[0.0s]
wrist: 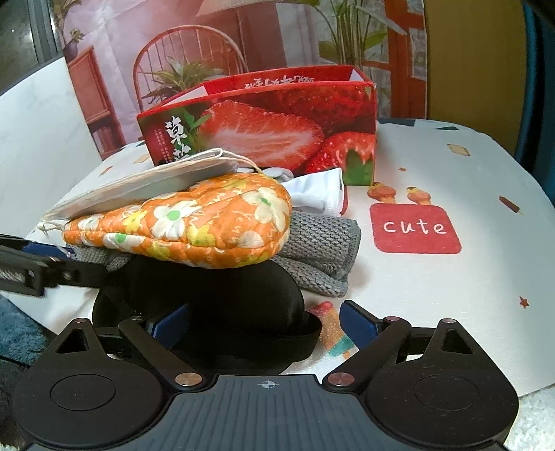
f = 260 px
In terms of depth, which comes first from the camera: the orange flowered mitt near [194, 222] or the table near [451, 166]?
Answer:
The orange flowered mitt is nearer.
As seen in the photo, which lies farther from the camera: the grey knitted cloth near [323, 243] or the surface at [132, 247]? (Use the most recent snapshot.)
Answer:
The grey knitted cloth near [323, 243] is further away.
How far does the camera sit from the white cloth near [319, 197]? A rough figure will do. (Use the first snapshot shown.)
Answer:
Estimated at 238 mm.
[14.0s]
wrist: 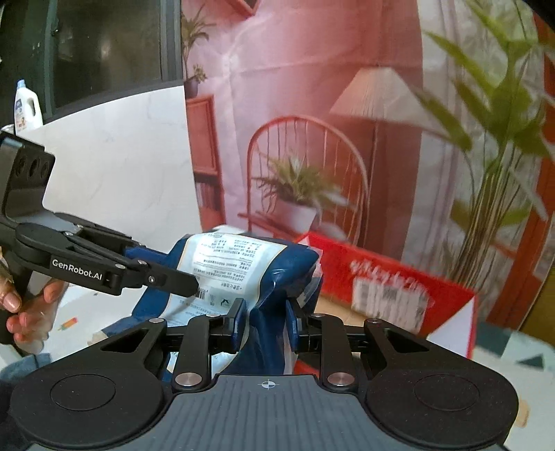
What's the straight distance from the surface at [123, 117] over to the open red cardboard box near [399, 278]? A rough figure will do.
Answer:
~1282 mm
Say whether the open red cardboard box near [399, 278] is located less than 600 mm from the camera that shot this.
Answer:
Yes
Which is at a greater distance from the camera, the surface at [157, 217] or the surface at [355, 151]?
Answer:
Looks like the surface at [157, 217].
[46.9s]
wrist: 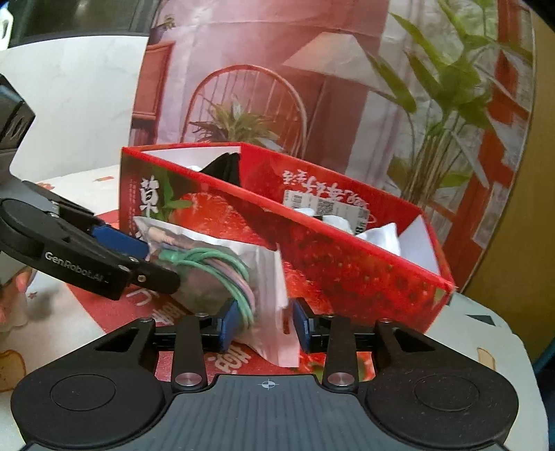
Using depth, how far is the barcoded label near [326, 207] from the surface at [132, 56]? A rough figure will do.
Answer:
roughly 1188 mm
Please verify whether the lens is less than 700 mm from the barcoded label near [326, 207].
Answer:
Yes
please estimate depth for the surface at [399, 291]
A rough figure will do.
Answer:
It's about 138 mm away.
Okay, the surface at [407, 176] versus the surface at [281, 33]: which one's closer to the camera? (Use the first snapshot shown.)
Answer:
The surface at [407, 176] is the nearer one.
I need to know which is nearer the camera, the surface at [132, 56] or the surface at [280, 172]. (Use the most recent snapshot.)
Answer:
the surface at [280, 172]
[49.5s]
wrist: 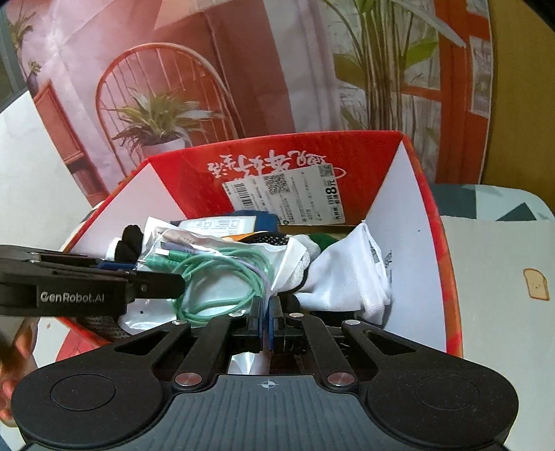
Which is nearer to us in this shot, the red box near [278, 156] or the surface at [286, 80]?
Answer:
The red box near [278, 156], by the look of it.
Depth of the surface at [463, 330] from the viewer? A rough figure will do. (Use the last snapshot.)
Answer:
Roughly 185 mm.
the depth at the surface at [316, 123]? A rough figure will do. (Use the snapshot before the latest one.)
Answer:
It's roughly 577 mm from the lens.
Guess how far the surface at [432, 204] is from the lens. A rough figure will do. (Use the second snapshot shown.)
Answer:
Roughly 494 mm.
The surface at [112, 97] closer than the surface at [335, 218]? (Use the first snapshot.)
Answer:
No
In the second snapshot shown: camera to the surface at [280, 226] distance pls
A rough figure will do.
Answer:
I'd say 851 mm.
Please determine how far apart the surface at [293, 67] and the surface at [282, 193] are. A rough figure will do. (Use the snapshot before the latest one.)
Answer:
~396 mm
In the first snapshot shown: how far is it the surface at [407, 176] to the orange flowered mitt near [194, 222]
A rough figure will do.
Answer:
roughly 304 mm
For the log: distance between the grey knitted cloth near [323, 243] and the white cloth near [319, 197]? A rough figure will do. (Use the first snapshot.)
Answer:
About 64 mm apart.
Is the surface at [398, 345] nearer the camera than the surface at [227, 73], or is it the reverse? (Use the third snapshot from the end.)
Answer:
Pretty sure it's the surface at [398, 345].
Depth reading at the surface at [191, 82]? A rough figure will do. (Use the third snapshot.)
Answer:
702 mm from the camera.
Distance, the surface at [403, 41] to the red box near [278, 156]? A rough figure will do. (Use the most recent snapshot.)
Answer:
323 mm
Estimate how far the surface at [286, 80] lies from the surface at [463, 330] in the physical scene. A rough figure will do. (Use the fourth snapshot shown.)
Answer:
roughly 467 mm
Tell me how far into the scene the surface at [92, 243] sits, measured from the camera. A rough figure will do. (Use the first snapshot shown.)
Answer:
176 mm.
